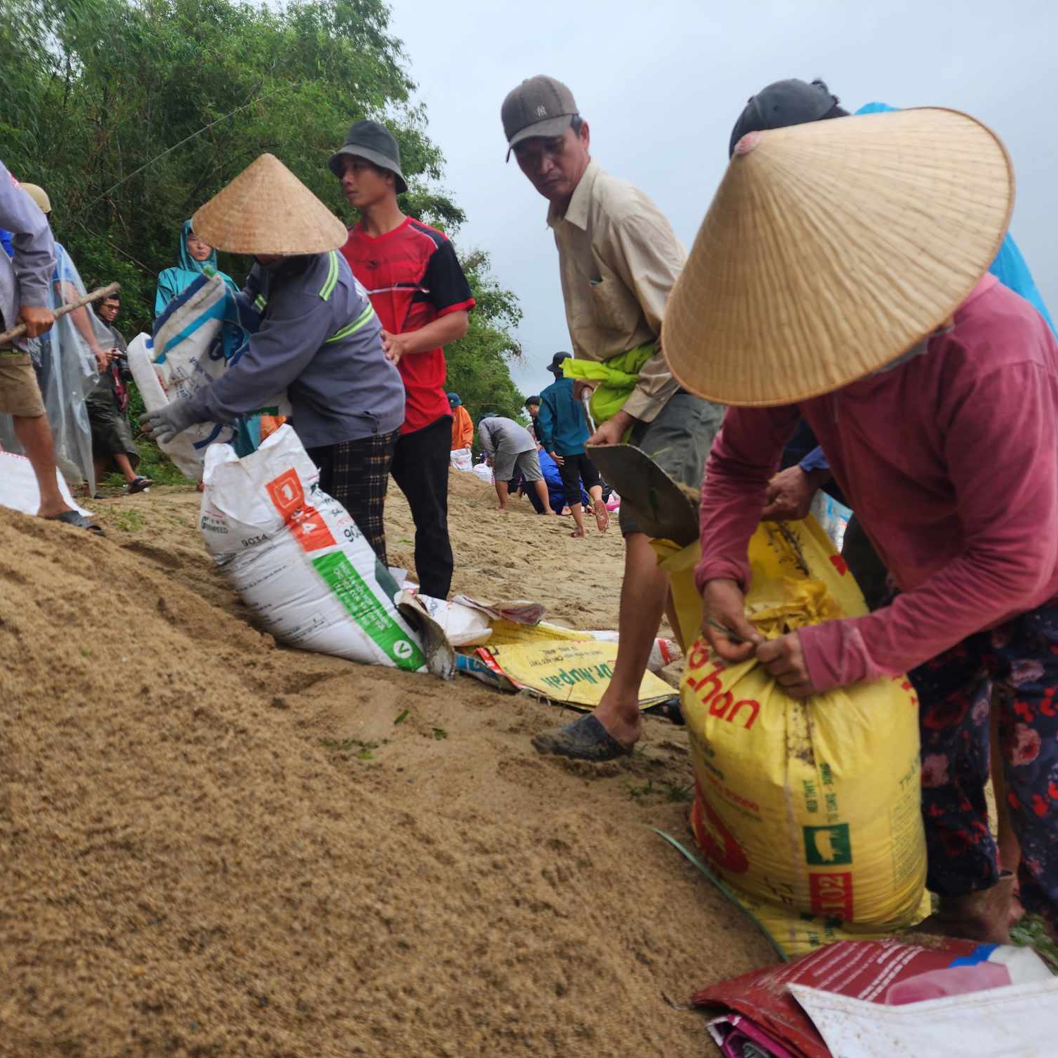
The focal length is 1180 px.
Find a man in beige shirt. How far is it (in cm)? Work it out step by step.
Pixel: (615, 341)
Opposite edges: (558, 82), (632, 748)
Size in the image = sqrt((632 - 558)**2 + (748 - 82)**2) = 670 px
True size ~ 143.9 cm
Depth = focal length * true size / size in the image = 1180 * 143.9 / 670 = 253.4 cm
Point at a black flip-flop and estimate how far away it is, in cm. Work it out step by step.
Pixel: (581, 742)
Opposite edges: (532, 739), (632, 746)
Size in the image = sqrt((632 - 532)**2 + (746 - 739)**2) = 100 px
True size ~ 20.5 cm
Depth = focal length * true size / size in the image = 1180 * 20.5 / 100 = 241.9 cm
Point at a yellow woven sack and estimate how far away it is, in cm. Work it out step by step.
Pixel: (800, 759)
Opposite edges: (757, 530), (846, 937)
Size in the image = sqrt((846 - 757)**2 + (937 - 530)**2) = 417 px
True size ~ 62.2 cm
Depth = focal length * true size / size in the image = 1180 * 62.2 / 417 = 176.0 cm
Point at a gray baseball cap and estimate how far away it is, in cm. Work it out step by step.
Pixel: (536, 110)
Opposite edges: (502, 130), (568, 90)
Size in the image = sqrt((568 - 502)**2 + (130 - 90)**2) = 77 px
True size ~ 16.7 cm
Depth = focal length * true size / size in the image = 1180 * 16.7 / 77 = 255.9 cm
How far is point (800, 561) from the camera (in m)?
1.973
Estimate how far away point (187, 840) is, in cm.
154.6
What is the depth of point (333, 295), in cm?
282.2
